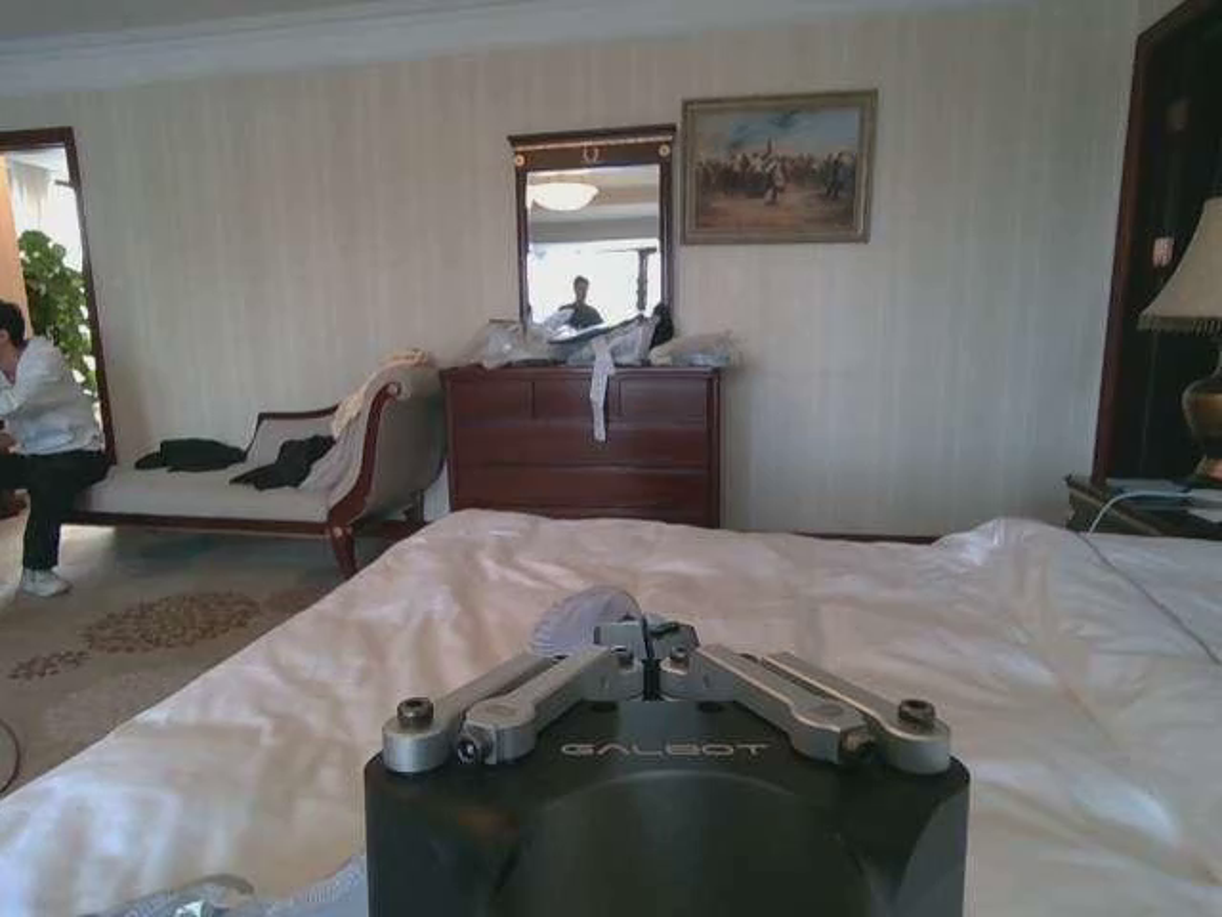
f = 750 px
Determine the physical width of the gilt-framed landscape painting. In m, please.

0.80

